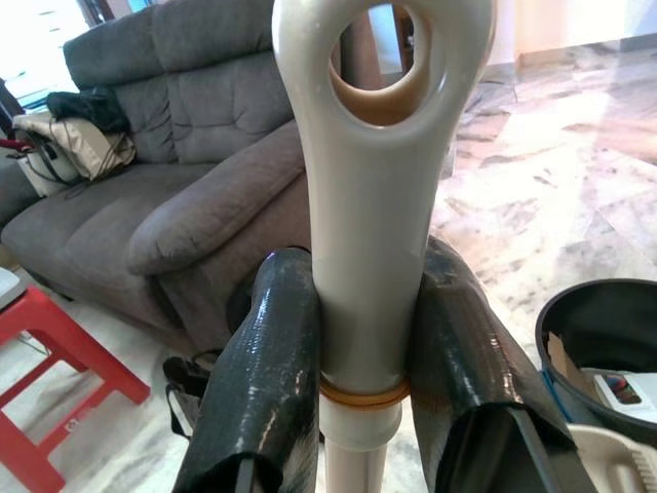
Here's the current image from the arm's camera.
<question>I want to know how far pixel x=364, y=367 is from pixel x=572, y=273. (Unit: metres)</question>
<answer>1.268 m</answer>
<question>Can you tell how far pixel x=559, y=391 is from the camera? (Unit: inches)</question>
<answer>25.5 in</answer>
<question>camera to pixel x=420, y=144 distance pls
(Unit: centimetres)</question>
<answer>6.2 cm</answer>
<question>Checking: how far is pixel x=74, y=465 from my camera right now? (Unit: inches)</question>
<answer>43.0 in</answer>
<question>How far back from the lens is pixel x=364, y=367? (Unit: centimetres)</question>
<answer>8.5 cm</answer>
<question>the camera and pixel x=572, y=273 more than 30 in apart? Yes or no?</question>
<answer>yes</answer>
